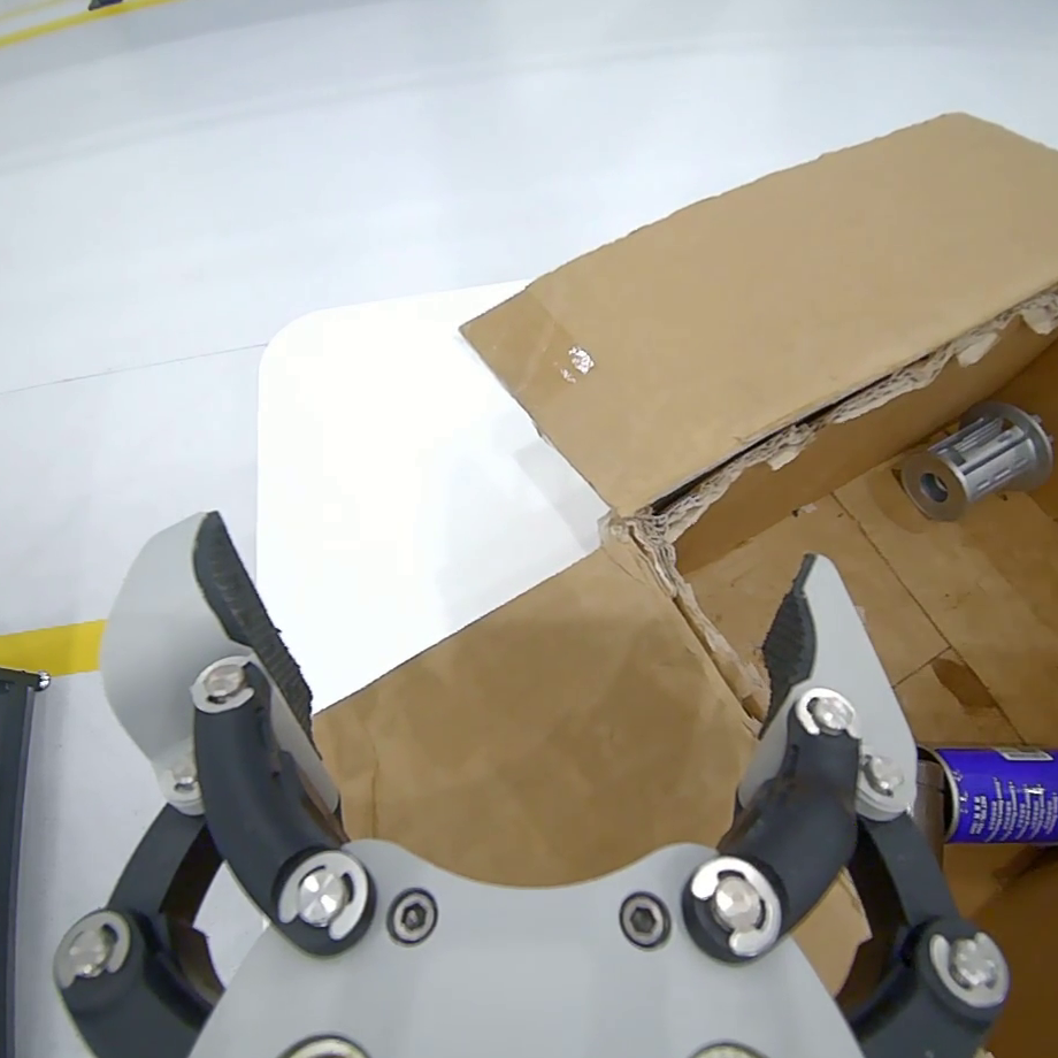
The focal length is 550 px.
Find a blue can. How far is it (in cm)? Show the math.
Pixel: (1028, 797)
Edges: (1033, 845), (1034, 751)
Apparent span = sqrt((1034 - 1033)^2 + (845 - 751)^2) = 94 px
Physical span: about 4.2 cm
Distance = focal length * physical span / apparent span = 550 * 4.2 / 94 = 24.6 cm
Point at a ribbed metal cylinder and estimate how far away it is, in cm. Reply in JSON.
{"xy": [976, 467], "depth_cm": 28.9}
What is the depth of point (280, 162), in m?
1.471
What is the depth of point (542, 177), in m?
1.415
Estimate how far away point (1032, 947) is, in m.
0.211
